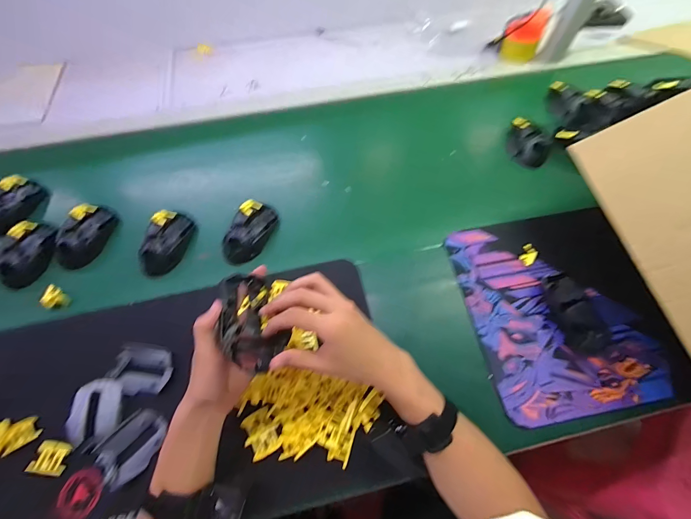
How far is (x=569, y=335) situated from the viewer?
47.4cm

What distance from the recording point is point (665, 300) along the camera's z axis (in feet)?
1.242

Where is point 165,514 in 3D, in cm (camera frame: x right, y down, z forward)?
(-18.9, 26.7, 33.6)

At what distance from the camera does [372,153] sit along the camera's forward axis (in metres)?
0.705

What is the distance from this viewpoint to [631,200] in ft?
1.423

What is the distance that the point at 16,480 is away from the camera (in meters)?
0.387

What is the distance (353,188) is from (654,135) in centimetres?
48.7

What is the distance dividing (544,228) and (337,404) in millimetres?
501

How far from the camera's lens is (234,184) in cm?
65.4

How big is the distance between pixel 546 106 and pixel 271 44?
2.295ft

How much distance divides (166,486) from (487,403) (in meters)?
0.394

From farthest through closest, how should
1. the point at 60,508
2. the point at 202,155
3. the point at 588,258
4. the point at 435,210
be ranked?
the point at 435,210 > the point at 202,155 > the point at 588,258 > the point at 60,508

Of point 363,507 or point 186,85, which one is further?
point 186,85

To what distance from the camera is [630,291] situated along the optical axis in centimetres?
52.0

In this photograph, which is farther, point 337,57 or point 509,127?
point 337,57

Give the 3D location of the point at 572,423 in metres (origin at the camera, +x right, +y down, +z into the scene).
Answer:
(0.302, 0.217, 0.426)

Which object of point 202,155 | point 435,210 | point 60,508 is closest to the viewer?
point 60,508

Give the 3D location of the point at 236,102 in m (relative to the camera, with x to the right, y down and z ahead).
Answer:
(-0.254, -0.367, 0.751)

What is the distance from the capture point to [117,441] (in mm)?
404

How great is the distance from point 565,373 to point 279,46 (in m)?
0.977

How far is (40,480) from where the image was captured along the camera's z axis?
1.299ft

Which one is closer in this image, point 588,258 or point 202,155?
point 588,258

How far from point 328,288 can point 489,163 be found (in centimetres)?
50.9
